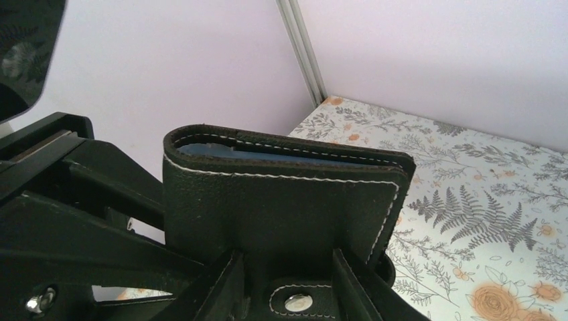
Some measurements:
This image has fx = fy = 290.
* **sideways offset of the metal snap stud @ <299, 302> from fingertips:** Right by 3 mm.
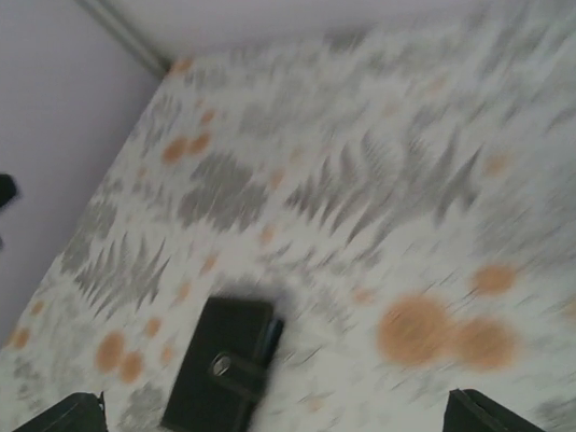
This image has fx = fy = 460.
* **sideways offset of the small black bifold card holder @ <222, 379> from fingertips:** Left by 39 mm.
